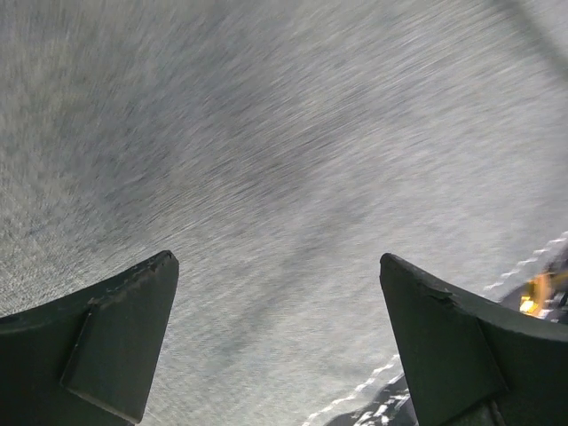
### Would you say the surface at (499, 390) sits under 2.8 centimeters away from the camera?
No

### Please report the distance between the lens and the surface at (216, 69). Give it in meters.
It's roughly 0.144 meters from the lens.

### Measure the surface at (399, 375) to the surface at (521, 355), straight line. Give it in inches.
I get 11.2 inches.

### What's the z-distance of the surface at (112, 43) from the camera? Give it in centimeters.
That's 12.5 centimeters.

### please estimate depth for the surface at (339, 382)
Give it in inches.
Looks like 10.8 inches.

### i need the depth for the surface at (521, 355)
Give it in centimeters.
Around 6.4 centimeters.

